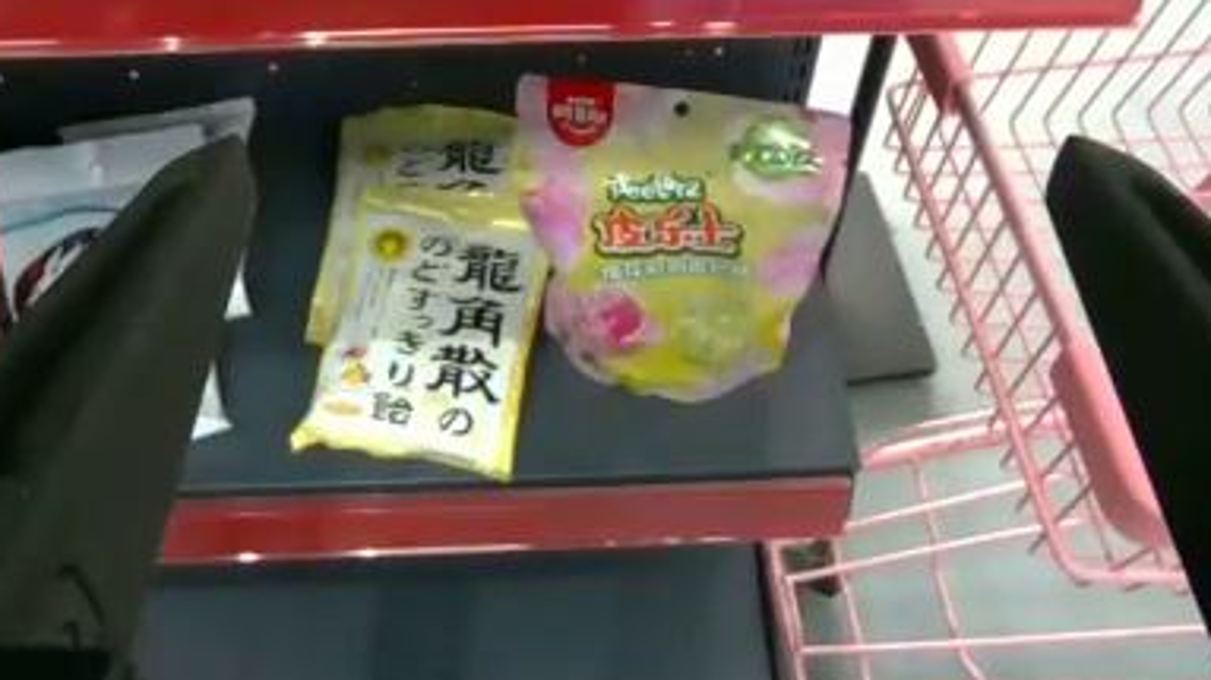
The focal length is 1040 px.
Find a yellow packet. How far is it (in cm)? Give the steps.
Location: (431, 346)
Endpoints: (338, 316), (528, 349)
Apparent size = sqrt((528 - 338)^2 + (349 - 316)^2) = 193 px
True size ≈ 11.9 cm
Distance = focal length * true size / apparent size = 1040 * 11.9 / 193 = 64.1 cm
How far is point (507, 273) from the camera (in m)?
0.662
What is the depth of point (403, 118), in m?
0.748
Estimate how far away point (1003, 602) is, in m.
1.054
